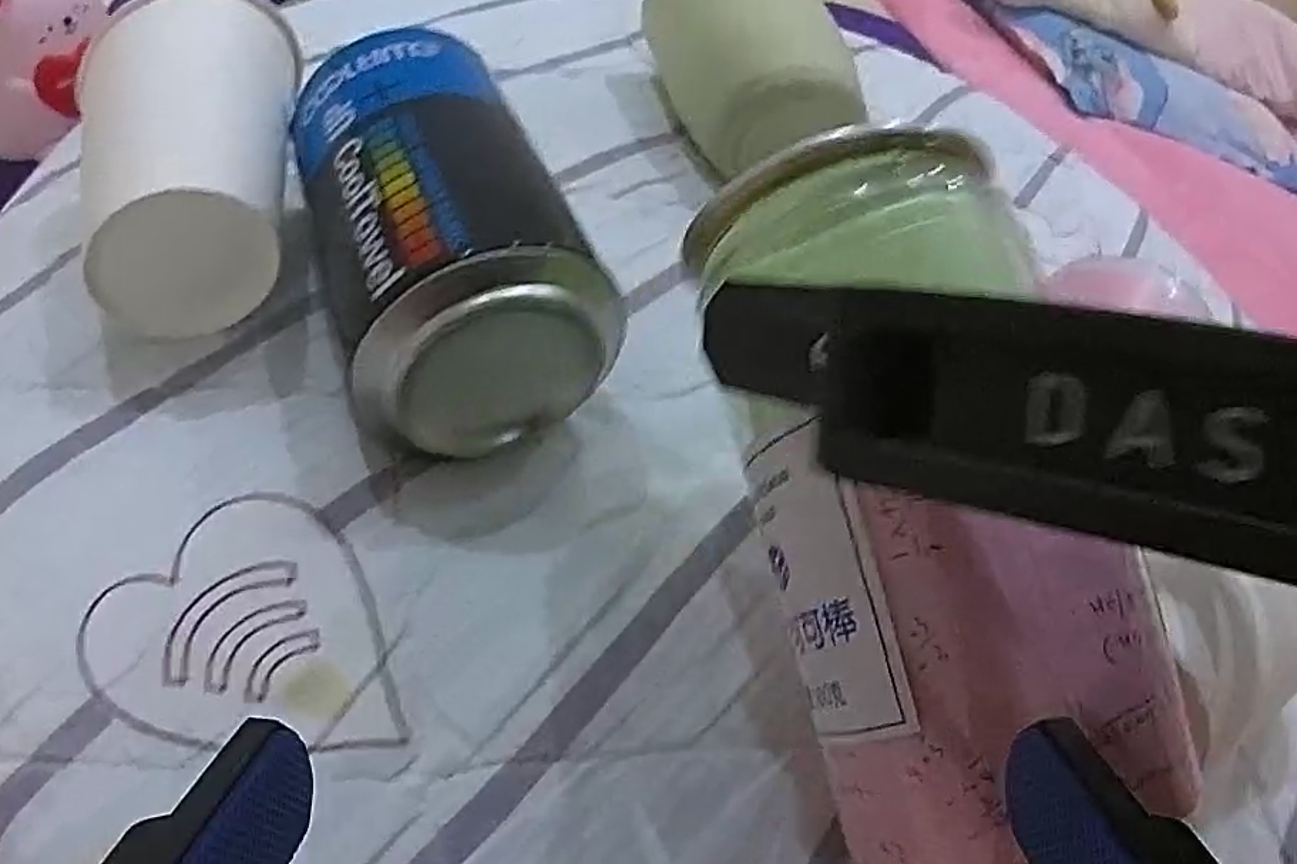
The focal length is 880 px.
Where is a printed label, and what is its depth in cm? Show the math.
Location: (810, 521)
Edges: (785, 433), (872, 738)
Apparent size = √((872 - 785)² + (738 - 433)²) = 317 px
Real size ≈ 5.2 cm
Distance = focal length · real size / apparent size = 880 · 5.2 / 317 = 14.4 cm
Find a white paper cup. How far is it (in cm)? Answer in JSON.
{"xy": [192, 77], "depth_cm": 18.7}
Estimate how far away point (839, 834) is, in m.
0.166
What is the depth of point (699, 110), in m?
0.300
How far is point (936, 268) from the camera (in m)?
0.136
